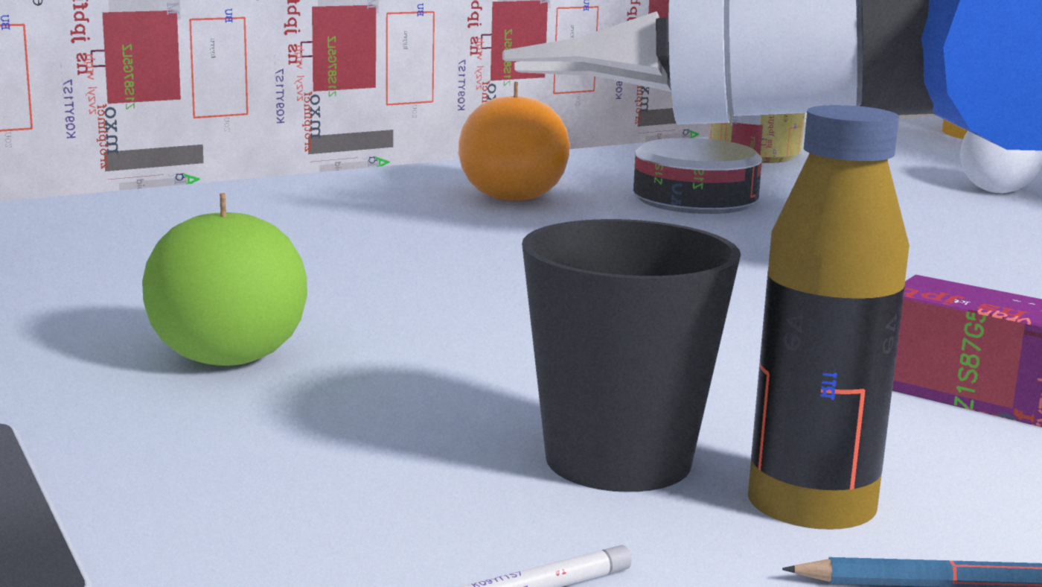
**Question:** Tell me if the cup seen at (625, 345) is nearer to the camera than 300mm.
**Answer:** nope

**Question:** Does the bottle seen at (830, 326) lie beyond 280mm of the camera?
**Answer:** yep

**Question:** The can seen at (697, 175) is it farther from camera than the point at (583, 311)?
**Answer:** yep

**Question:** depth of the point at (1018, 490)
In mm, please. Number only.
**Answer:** 517

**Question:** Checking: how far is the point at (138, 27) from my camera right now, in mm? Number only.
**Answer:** 1135

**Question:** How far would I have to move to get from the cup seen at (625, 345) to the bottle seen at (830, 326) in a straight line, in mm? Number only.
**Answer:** 70

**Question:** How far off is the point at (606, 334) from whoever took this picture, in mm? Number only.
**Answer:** 478

